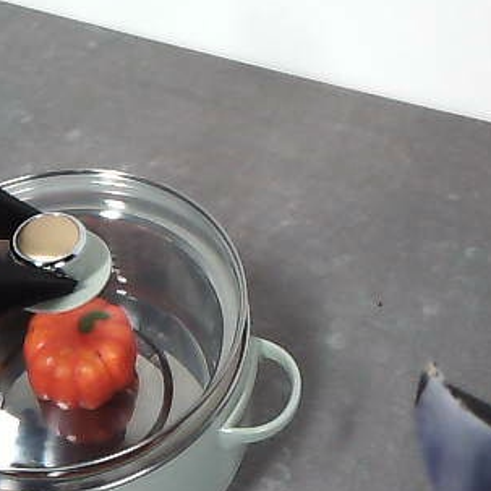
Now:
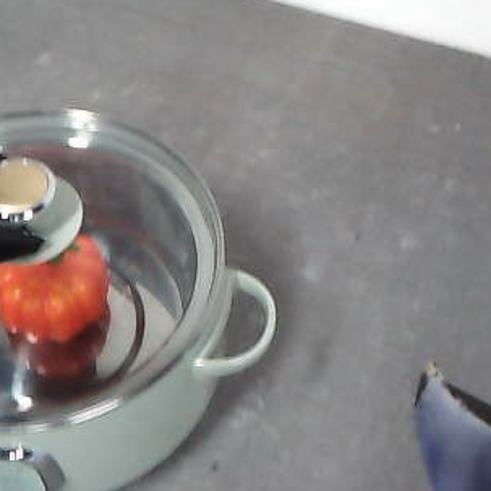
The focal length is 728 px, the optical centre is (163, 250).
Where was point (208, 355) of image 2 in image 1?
[234, 423]
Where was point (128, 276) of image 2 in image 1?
[156, 344]
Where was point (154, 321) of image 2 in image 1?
[182, 389]
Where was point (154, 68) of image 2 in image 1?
[179, 142]
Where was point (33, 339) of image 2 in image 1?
[63, 406]
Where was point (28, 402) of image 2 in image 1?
[58, 468]
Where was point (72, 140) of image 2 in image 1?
[103, 212]
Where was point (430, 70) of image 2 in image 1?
[447, 140]
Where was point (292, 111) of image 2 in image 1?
[313, 180]
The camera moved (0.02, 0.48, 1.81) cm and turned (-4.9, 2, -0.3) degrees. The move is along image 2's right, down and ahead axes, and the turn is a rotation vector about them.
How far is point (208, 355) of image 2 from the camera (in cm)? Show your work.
Match in image 1: (234, 423)
Lens distortion: small
With the camera's turn undone = (234, 423) rotated by (4.9, -2, 0.3) degrees = (207, 358)
Disparity in y = 358 - 355 = 3 px, too small to triangulate
Depth by eye ≈ 42.4 cm
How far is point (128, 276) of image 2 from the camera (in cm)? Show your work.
Match in image 1: (156, 344)
Lens distortion: small
With the camera's turn undone = (156, 344) rotated by (4.9, -2, 0.3) degrees = (130, 281)
Disparity in y = 281 - 276 = 5 px, too small to triangulate
Depth by eye ≈ 56.7 cm
